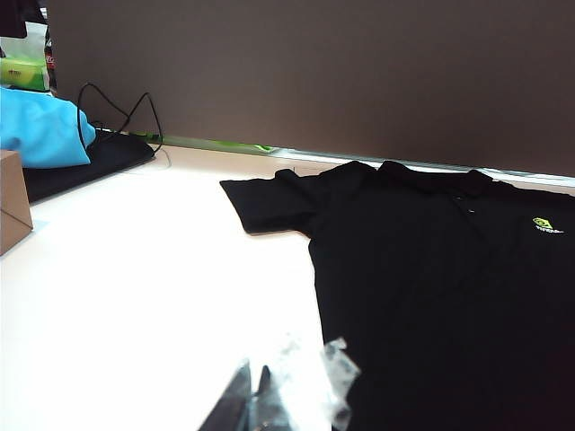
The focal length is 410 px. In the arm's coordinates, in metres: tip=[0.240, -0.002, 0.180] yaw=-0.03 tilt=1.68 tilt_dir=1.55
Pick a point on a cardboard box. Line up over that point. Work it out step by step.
Cardboard box: pixel (14, 197)
Where the gripper would land: below the image
Offset right in the image ~ -0.273 m
Offset up in the image ~ 0.315 m
Image right, in the arm's axes = (cos(yaw), sin(yaw)) = (cos(-0.03), sin(-0.03)) = (1.000, -0.030)
Image up, in the arm's axes = (-sin(yaw), cos(yaw)) = (0.030, 1.000)
Move = offset right * image right + offset up * image up = -0.273 * (1.000, -0.030) + 0.315 * (0.030, 1.000) = (-0.264, 0.323) m
Target = tip + move = (0.240, -0.002) + (-0.264, 0.323) = (-0.024, 0.321) m
Distance to move = sqrt((-0.264)**2 + 0.323**2) = 0.417 m
Lined up before the move (within 0.02 m)? 0.417 >= 0.02, so no
